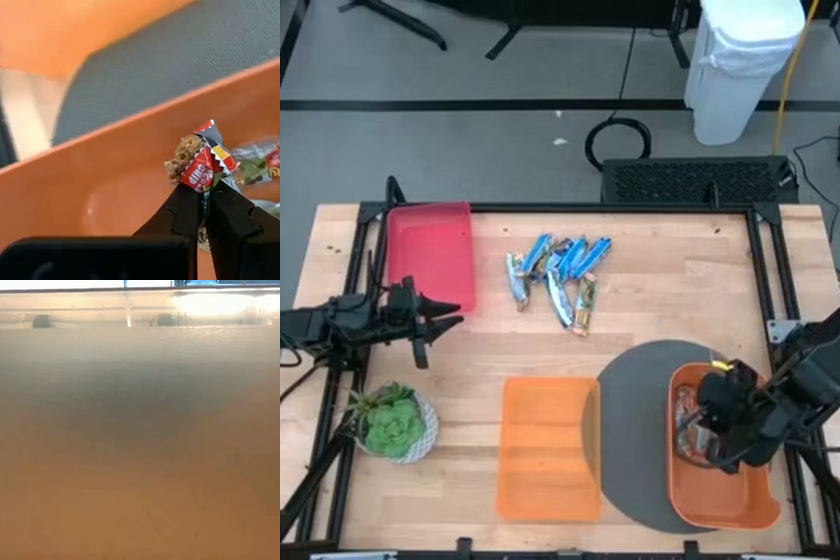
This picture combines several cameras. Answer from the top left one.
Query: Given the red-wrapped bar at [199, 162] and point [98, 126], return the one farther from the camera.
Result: point [98, 126]
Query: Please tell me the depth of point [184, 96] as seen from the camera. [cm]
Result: 13.2 cm
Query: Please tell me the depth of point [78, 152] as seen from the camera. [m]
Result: 0.169 m
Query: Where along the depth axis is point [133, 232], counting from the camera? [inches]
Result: 10.2 in
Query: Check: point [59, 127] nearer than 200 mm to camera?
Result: nope
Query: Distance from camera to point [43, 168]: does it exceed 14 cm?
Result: yep
